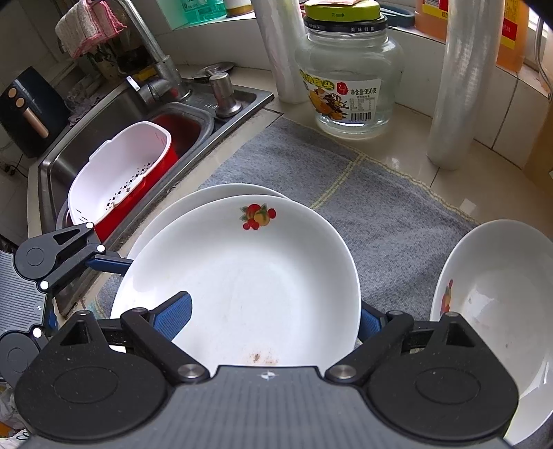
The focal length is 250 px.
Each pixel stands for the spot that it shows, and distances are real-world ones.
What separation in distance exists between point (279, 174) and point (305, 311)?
0.501 ft

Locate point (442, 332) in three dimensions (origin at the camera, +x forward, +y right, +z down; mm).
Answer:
(68, 59, 33)

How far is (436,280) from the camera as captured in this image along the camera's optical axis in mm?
168

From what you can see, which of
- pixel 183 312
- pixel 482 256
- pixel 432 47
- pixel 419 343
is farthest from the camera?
pixel 432 47

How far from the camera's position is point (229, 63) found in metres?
0.417

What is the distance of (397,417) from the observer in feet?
0.123

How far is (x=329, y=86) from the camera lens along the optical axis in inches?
8.14

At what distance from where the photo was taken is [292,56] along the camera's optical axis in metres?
0.255

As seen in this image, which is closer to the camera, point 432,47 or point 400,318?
point 400,318

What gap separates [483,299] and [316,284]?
143mm

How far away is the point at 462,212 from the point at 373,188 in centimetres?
9.2

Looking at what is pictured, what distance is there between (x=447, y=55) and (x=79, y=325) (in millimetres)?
287

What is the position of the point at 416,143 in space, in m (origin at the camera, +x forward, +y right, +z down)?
(0.237, 0.164, -0.103)

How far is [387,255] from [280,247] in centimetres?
8.7

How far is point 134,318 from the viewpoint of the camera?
0.273 ft

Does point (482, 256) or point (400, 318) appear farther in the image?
point (482, 256)

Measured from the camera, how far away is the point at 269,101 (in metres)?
0.328

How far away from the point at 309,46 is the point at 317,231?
0.187m

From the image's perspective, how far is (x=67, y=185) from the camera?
560 mm

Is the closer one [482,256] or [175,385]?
[175,385]

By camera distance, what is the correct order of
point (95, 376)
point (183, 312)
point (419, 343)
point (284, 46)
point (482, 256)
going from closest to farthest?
point (95, 376), point (419, 343), point (183, 312), point (482, 256), point (284, 46)

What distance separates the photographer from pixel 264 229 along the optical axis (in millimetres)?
174

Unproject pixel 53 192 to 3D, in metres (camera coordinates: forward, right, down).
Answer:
(0.459, -0.526, -0.108)
